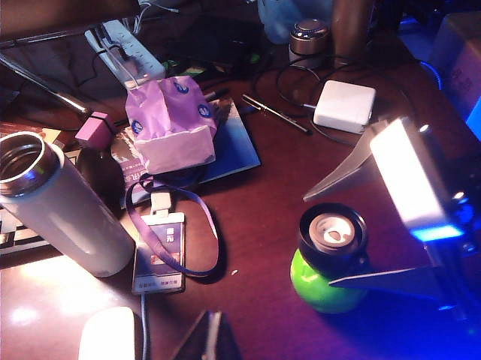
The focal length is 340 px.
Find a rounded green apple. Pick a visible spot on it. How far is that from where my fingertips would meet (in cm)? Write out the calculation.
Where the fingertips would meet: at (213, 317), depth ≈ 9.5 cm
Rounded green apple: at (319, 283), depth ≈ 32.8 cm
Ahead = object depth - fingertip depth = 32.8 - 9.5 = 23.3 cm
Right of the fingertips ≈ 7.9 cm
Down from the fingertips ≈ 6.1 cm
Straight-line distance = sqrt(ahead^2 + right^2 + down^2) = sqrt(23.3^2 + 7.9^2 + 6.1^2) = 25.3 cm
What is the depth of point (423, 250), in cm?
40.8
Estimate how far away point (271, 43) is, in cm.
67.7
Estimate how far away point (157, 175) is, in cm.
48.6
